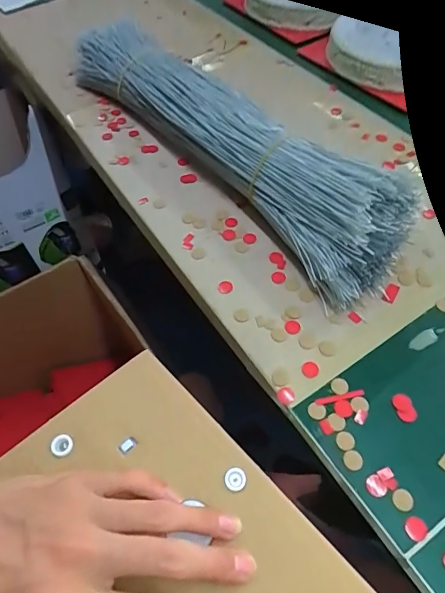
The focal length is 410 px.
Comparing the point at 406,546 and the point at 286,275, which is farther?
the point at 286,275

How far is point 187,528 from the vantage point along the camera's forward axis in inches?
8.46

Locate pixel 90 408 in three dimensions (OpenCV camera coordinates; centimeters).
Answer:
(-8.8, 7.5, 27.1)

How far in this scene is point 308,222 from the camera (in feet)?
1.215

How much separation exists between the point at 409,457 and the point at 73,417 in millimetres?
240

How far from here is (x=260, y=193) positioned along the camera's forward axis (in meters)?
0.403

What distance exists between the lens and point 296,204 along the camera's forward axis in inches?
14.79

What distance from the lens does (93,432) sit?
0.262 m

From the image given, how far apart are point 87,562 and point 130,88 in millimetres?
510

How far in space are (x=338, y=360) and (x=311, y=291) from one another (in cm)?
7.2

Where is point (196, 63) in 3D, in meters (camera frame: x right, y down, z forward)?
(-0.038, -0.343, 0.600)

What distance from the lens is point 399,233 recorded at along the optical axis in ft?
1.217

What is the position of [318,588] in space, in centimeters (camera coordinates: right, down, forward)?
(5.1, 15.6, 21.8)

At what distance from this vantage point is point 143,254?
133.0 cm

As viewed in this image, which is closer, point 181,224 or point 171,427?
point 171,427

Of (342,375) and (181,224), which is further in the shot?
(181,224)

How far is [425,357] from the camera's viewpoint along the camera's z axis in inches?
13.46

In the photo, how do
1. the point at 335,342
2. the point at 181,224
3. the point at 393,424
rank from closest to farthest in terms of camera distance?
the point at 393,424 < the point at 335,342 < the point at 181,224

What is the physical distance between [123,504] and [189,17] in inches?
31.07

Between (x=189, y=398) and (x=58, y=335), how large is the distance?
90.6 cm

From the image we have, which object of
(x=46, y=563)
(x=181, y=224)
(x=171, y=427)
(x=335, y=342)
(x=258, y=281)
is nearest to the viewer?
(x=46, y=563)

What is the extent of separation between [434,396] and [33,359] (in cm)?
103.0

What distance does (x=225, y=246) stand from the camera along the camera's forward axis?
1.355 feet
